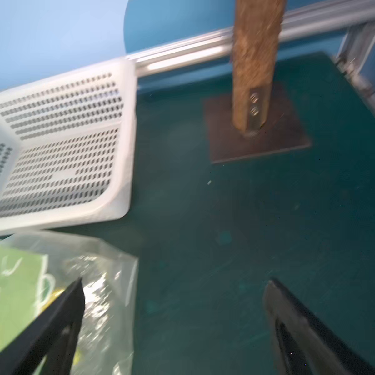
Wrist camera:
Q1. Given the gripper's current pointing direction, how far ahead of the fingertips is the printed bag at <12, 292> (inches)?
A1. 3.2 in

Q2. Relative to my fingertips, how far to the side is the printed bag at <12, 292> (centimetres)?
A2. left 16.4 cm

